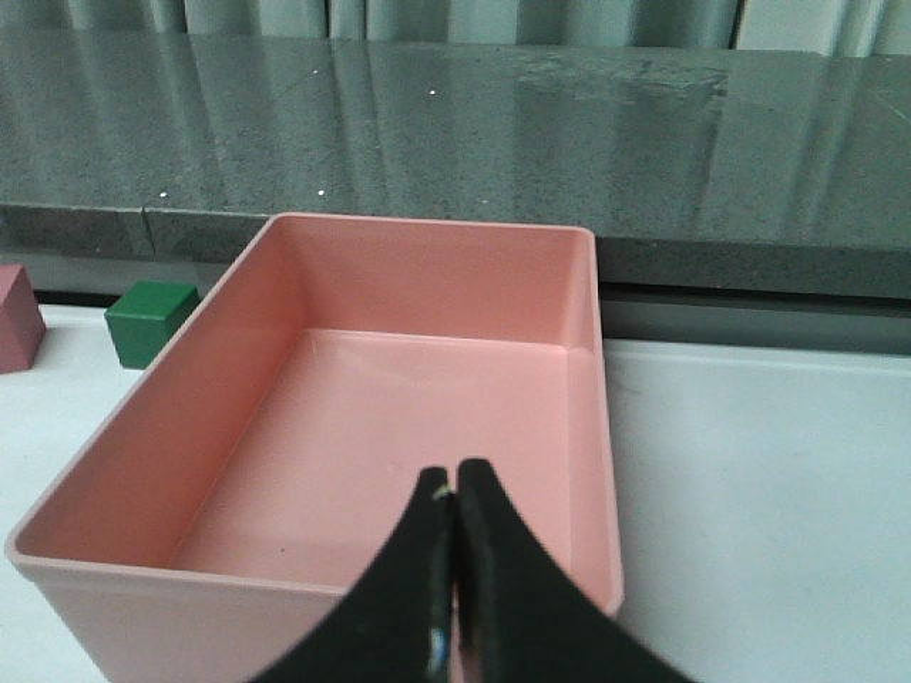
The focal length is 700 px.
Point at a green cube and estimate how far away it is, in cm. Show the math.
Location: (147, 316)
Edge pixels: (116, 349), (173, 283)
Size in pixels = √((173 - 116)² + (349 - 283)²) = 87 px
True size ≈ 6.4 cm
Distance = focal length · true size / size in pixels = 700 · 6.4 / 87 = 51.5 cm
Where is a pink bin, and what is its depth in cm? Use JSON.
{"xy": [362, 352], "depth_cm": 54.5}
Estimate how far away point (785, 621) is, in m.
0.353
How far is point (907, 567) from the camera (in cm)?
37.9
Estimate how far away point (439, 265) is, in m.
0.526
